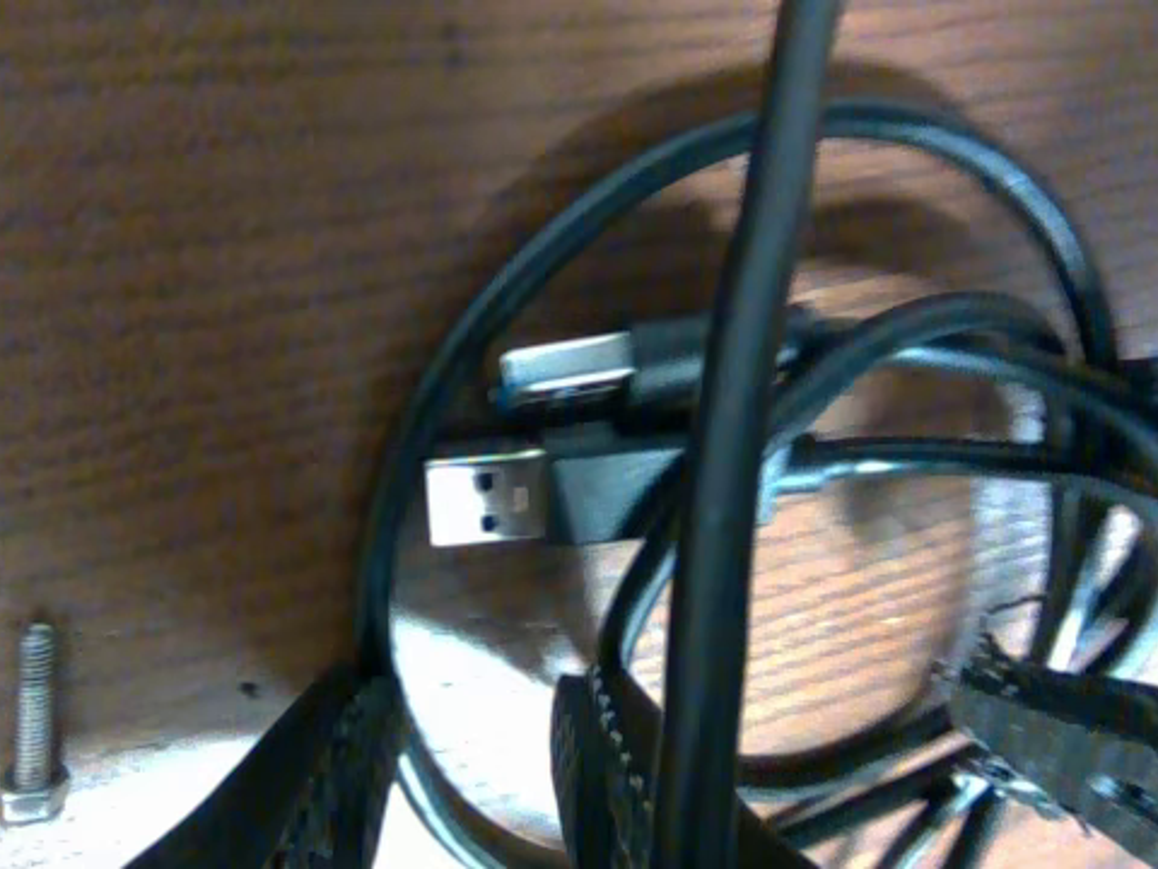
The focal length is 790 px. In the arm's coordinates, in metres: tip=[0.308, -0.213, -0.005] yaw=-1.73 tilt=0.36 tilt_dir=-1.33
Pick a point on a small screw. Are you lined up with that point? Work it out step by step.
Small screw: pixel (30, 785)
Spot straight below the gripper: (452, 684)
Error right in the image: about -0.049 m
Error up in the image: about -0.004 m
Image right, in the arm's axes = (cos(yaw), sin(yaw)) = (cos(-1.73), sin(-1.73)) = (-0.159, -0.987)
Image up, in the arm's axes = (-sin(yaw), cos(yaw)) = (0.987, -0.159)
Move = error right * image right + error up * image up = -0.049 * (-0.159, -0.987) + (-0.004) * (0.987, -0.159) = (0.004, 0.049) m
Goal = tip + move = (0.308, -0.213) + (0.004, 0.049) = (0.312, -0.164) m
Distance to move = sqrt(0.004^2 + 0.049^2) = 0.049 m
Lined up (within 0.02 m)? 0.049 >= 0.02, so no
